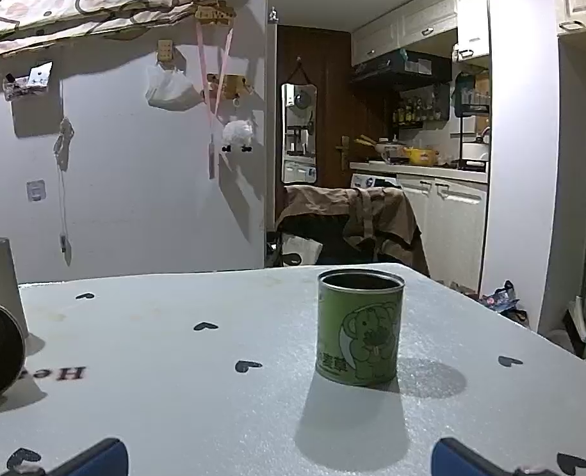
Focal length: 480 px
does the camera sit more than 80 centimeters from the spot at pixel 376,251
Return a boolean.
true
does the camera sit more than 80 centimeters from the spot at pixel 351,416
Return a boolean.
false
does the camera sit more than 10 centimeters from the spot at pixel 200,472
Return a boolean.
true
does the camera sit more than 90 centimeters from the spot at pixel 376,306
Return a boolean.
false
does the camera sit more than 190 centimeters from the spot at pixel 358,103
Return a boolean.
true
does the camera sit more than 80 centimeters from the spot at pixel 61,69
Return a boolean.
true
